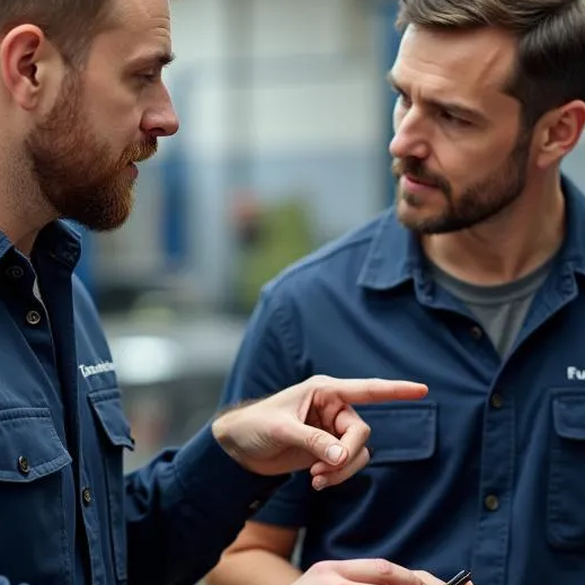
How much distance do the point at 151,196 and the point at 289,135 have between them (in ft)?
7.05

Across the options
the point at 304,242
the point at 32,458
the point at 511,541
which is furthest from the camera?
the point at 304,242

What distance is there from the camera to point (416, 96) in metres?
2.48

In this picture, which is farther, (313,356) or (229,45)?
(229,45)

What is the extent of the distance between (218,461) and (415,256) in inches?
20.5

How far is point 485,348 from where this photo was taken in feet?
7.93

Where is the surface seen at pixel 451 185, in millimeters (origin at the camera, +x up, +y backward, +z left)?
(156, -2428, -232)

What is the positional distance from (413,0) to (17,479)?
1129 mm

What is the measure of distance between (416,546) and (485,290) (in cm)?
40

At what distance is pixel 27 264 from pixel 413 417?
0.74 metres

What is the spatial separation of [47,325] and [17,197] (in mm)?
158

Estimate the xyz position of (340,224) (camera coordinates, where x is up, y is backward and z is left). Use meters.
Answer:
(0.74, -18.11, -0.53)

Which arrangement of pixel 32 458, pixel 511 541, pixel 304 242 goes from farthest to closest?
pixel 304 242 > pixel 511 541 > pixel 32 458

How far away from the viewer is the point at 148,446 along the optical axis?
22.0ft

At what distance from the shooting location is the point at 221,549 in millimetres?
2206

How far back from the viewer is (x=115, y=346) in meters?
7.43

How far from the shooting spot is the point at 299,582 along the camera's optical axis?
1.71 m

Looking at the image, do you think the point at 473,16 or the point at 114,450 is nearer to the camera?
the point at 114,450

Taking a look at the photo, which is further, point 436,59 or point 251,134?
point 251,134

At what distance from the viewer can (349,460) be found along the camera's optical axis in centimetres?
205

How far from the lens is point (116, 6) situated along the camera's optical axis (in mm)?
1828

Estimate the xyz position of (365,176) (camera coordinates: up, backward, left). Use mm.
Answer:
(1245, -17816, -786)

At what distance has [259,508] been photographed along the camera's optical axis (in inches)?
92.8
